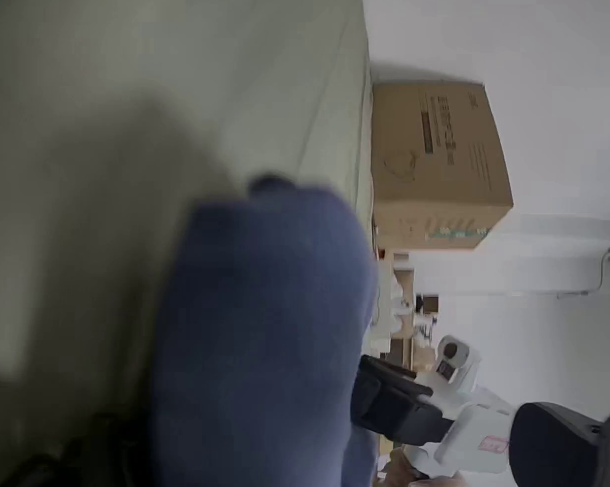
When you look at this photo, can you tell me which of the two, the spot at pixel [337, 98] or the spot at pixel [485, 434], is positioned farther away from the camera that took it?

The spot at pixel [337, 98].

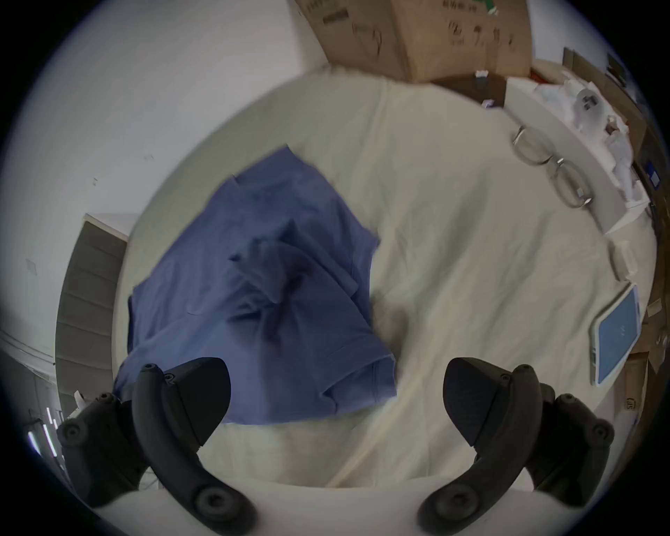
When you look at this photo, can you tell me which of the two, the spot at pixel [318, 128] or the spot at pixel [183, 315], is positioned farther away from the camera that took it?

The spot at pixel [318, 128].

